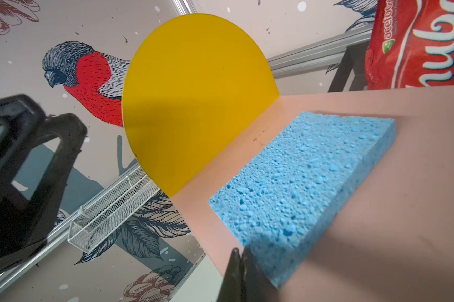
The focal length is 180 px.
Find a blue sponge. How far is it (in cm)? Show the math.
Position in the image: (278, 205)
Edges: (242, 244), (377, 118)
Span in the image = √((377 − 242)² + (244 − 118)²) = 185 px
True span ≈ 11.6 cm
Depth = focal length × true span / span in the image = 180 × 11.6 / 185 = 11.3 cm
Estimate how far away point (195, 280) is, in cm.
57.4
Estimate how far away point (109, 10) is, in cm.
42.5
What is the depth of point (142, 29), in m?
0.47
